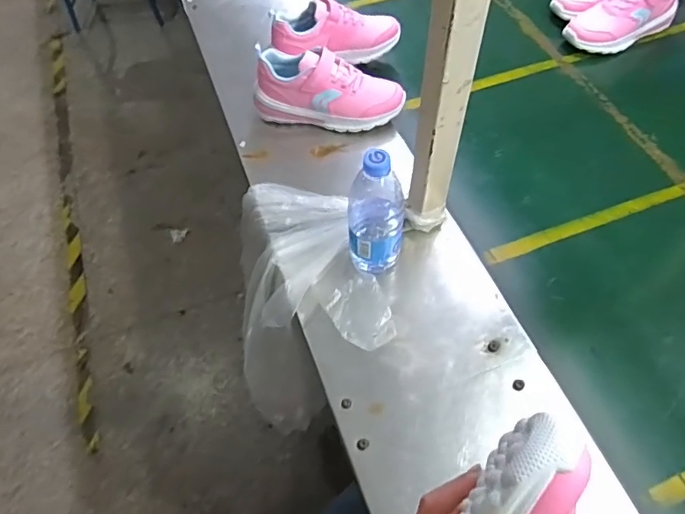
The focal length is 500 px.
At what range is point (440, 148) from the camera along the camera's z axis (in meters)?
0.630

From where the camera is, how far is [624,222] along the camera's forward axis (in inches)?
33.17

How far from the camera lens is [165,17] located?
2.494 metres

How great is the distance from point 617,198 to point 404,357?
465mm

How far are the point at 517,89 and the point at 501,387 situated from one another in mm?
608

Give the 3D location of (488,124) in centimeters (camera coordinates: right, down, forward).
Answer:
(27.0, -24.6, 93.4)

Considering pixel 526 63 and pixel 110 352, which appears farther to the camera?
pixel 110 352

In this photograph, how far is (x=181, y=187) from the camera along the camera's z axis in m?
1.830

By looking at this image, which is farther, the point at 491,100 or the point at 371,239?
the point at 491,100

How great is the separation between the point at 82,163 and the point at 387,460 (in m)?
1.827

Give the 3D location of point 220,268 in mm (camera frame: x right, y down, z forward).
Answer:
(-394, 36, 1629)

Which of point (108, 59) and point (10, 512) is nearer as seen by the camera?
point (10, 512)

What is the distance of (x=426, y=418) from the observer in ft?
2.009

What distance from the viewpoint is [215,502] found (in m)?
1.269

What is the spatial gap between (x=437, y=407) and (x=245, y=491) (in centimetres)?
87.5

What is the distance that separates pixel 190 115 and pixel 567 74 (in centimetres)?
152.1

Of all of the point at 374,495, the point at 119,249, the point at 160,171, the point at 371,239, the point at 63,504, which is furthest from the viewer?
the point at 160,171

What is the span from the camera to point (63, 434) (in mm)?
1360

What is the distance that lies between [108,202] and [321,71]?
1.312 meters

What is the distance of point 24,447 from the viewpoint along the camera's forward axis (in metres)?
1.346

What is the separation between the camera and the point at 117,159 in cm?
196.5

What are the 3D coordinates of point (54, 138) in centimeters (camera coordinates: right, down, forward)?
(-115.3, -47.6, 202.0)

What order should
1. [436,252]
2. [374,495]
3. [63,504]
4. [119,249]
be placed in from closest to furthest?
1. [374,495]
2. [436,252]
3. [63,504]
4. [119,249]
